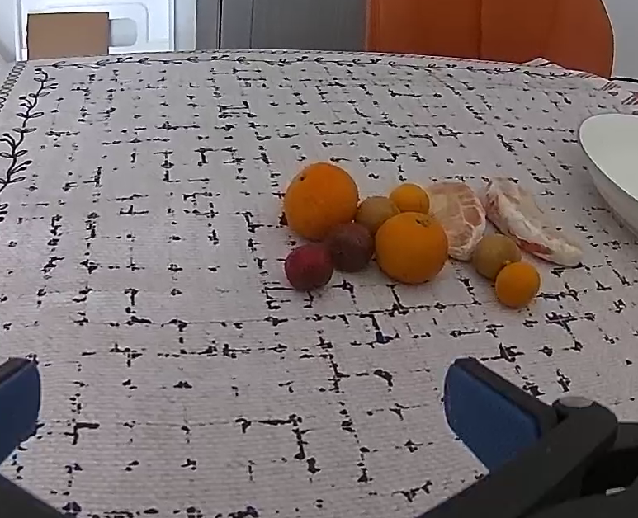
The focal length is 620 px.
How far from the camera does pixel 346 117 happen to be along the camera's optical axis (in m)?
0.472

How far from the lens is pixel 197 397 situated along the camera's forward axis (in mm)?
245

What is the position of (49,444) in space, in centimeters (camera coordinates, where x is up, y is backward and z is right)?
(-7.2, -21.0, -10.0)

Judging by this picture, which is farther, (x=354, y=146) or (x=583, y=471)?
(x=354, y=146)

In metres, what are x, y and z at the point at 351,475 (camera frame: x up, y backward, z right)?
(-0.083, -0.225, 0.014)

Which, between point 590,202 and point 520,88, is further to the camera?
point 520,88

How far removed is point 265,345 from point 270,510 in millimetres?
85

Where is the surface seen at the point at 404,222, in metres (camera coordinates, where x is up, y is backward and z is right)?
(0.019, -0.314, 0.044)

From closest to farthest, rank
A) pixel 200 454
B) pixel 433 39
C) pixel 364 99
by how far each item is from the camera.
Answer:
1. pixel 200 454
2. pixel 364 99
3. pixel 433 39

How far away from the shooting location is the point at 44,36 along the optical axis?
60.53 inches

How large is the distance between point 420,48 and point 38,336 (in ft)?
2.331

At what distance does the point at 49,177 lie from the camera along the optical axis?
1.192 ft

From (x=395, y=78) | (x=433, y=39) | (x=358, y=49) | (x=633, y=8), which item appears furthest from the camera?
(x=358, y=49)

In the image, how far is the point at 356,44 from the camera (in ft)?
6.005

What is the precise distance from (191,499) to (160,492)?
1.1 cm

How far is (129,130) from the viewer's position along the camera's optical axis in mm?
423

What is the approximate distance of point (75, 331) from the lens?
262 millimetres

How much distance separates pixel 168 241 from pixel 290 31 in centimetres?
159.2

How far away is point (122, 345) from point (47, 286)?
2.20 inches

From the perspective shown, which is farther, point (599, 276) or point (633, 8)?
point (633, 8)

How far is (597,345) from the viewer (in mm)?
300

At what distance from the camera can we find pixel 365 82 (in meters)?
0.539

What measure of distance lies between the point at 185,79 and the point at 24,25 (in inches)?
52.18
